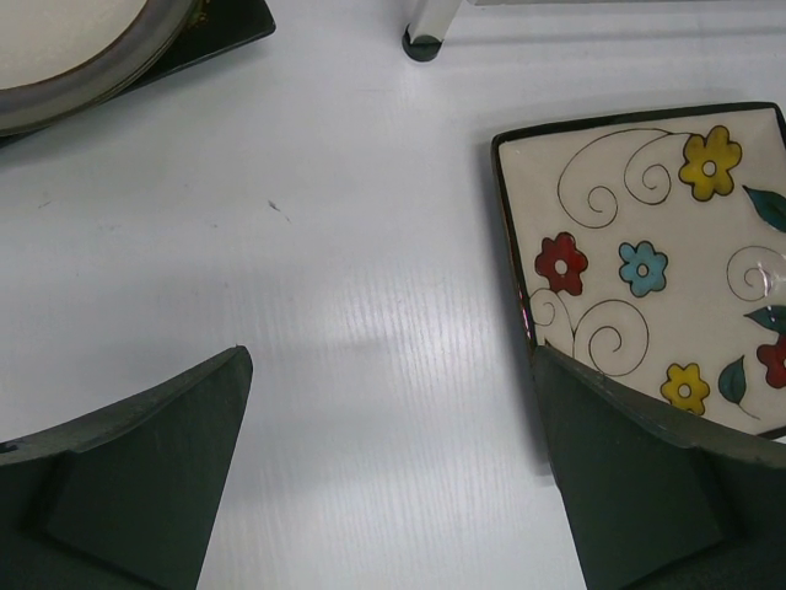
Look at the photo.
how far is the flowered plate located at (645, 218) away from the gripper tips
22.9 cm
Distance from the jaw tips to the round plate located at (31, 105) along the approach axis?
11.8 cm
Is the round plate located at (31, 105) left or right of the gripper, and by how much?
15.9 cm to the left
